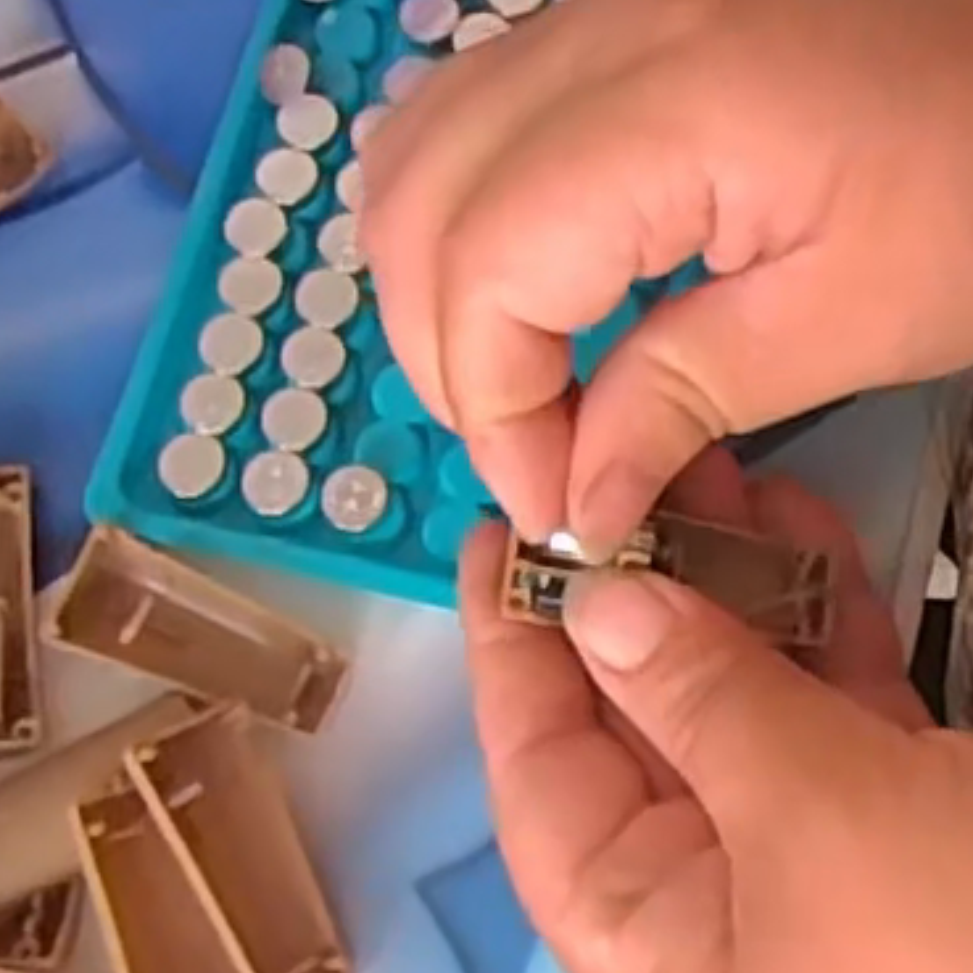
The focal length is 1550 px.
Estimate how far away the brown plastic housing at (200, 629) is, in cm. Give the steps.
Edge pixels: (68, 575), (332, 706)
Actual size ≈ 5.0 cm
Size in pixels = sqrt((332 - 68)^2 + (706 - 575)^2) = 295 px
Distance from the camera = focal length * actual size / size in pixels = 1550 * 5.0 / 295 = 26.3 cm
